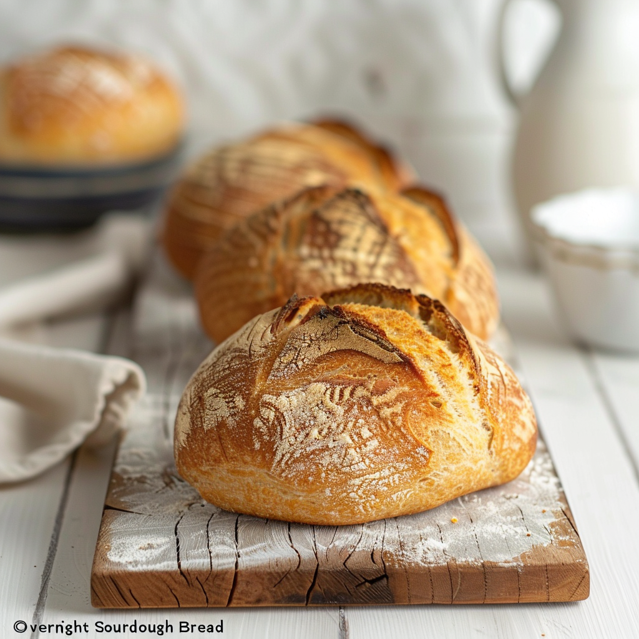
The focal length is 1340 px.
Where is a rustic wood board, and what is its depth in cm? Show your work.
Location: (306, 556)
Edge pixels: (114, 472), (586, 586)
Span in the image = sqrt((586 - 114)^2 + (586 - 472)^2) = 486 px
Real span ≈ 24.9 cm
Distance from the camera = focal length * real span / span in the image = 1340 * 24.9 / 486 = 68.7 cm
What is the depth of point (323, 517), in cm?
68.7
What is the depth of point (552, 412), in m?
0.901
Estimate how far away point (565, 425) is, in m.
0.882
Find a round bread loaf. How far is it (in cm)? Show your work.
Location: (351, 412)
Edge pixels: (177, 425), (527, 399)
Span in the image = sqrt((527 - 177)^2 + (425 - 399)^2) = 351 px
Real span ≈ 18.4 cm
Distance from the camera = focal length * real span / span in the image = 1340 * 18.4 / 351 = 70.2 cm
